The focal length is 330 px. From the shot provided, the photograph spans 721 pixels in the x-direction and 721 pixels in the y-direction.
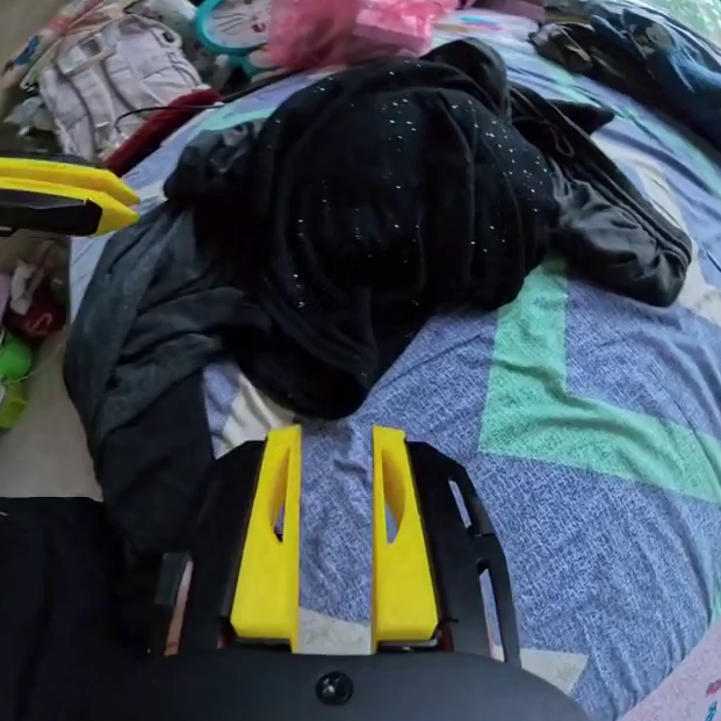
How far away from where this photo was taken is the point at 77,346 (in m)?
0.20

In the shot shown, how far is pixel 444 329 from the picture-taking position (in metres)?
0.19

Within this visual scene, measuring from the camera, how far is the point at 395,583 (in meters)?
0.06

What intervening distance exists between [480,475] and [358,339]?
0.320 feet

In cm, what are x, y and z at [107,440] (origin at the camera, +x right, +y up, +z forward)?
(-15.9, -4.3, 16.3)

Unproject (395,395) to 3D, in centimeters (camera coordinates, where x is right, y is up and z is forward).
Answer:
(1.9, -1.8, 17.4)

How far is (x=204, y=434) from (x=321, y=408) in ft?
0.22

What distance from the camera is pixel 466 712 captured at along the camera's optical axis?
0.03m

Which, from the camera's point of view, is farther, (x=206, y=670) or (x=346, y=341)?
(x=346, y=341)

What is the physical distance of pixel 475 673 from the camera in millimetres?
36

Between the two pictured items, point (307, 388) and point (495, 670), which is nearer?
point (495, 670)

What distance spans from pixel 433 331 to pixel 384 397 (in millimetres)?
49

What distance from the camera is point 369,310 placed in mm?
182

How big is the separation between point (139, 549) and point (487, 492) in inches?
7.63

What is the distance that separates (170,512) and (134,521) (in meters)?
0.03

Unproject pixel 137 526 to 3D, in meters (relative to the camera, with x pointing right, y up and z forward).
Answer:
(-0.126, -0.088, 0.140)

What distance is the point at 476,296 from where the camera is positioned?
0.19 metres

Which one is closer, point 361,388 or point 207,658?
point 207,658

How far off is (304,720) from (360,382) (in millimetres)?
146

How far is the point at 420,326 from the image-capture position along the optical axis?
19.0 centimetres

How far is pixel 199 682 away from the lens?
1.21 inches
